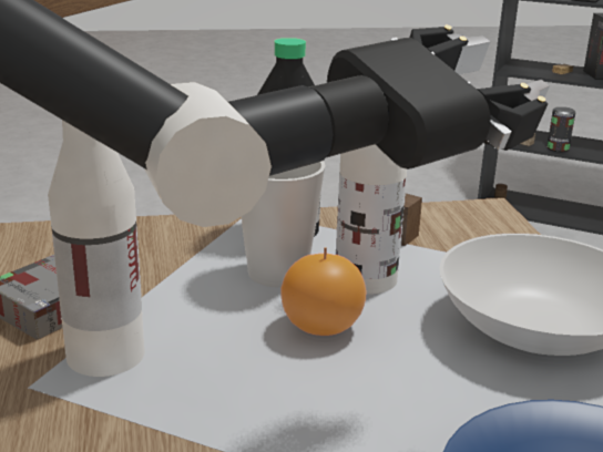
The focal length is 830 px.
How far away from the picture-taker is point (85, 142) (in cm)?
56.1

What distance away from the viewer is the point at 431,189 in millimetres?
2780

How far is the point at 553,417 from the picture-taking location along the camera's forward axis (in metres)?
0.566

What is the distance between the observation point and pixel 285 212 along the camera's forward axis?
0.716 metres

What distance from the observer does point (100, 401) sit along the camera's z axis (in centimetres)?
59.5

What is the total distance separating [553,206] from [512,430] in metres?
2.207

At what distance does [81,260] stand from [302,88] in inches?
8.81

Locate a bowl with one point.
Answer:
(547, 293)

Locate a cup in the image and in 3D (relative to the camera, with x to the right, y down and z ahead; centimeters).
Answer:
(283, 224), at (-1.6, -0.1, 72.2)

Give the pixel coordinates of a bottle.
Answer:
(370, 215)

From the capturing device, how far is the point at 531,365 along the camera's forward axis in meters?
0.653

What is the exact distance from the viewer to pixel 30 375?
0.623 metres

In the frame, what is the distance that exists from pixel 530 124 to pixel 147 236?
17.97 inches

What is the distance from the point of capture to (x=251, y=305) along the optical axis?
2.380ft

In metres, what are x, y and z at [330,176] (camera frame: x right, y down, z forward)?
(0.101, -0.170, 2.865)

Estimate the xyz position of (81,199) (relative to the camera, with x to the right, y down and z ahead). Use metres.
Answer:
(-0.149, -0.018, 0.565)
